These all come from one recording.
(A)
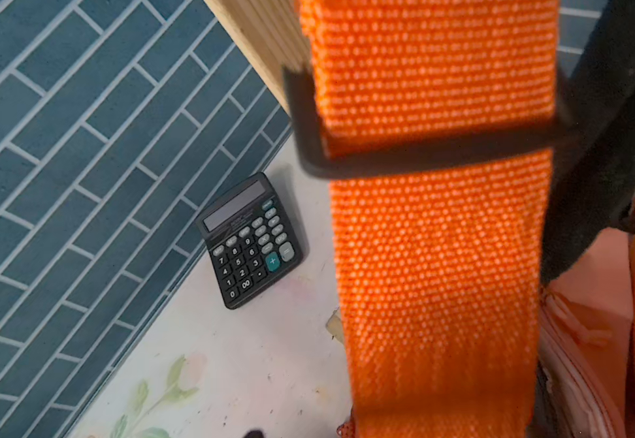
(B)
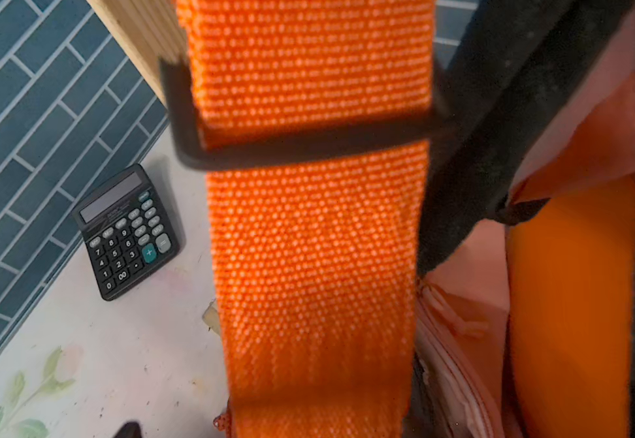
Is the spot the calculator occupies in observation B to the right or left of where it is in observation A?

Left

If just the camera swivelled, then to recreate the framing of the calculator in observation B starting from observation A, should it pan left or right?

Right

